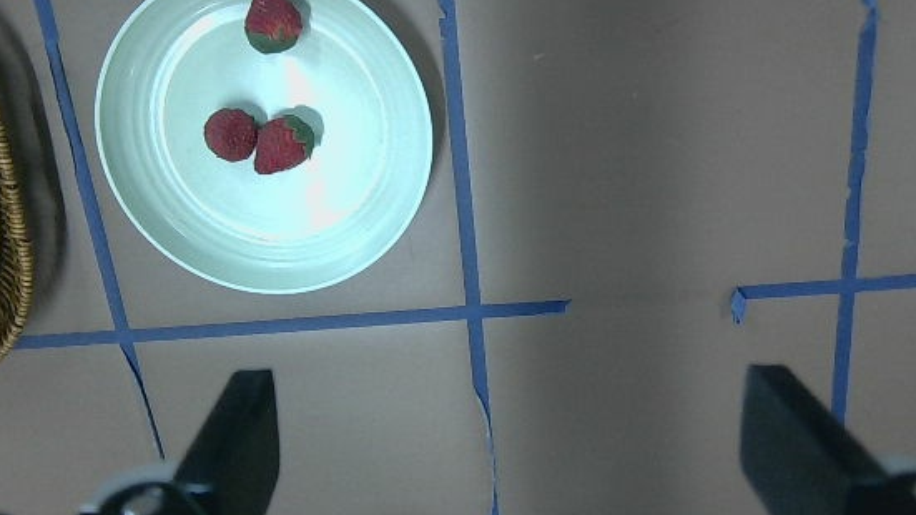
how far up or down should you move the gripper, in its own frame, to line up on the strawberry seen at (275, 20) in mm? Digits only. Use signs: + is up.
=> +78
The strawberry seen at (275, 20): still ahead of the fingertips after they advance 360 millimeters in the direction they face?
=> no
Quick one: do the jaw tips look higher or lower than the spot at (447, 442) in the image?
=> higher
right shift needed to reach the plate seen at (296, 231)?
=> no
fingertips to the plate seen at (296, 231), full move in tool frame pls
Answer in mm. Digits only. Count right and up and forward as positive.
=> -115, -50, +320
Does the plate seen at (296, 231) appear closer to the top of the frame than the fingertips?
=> yes
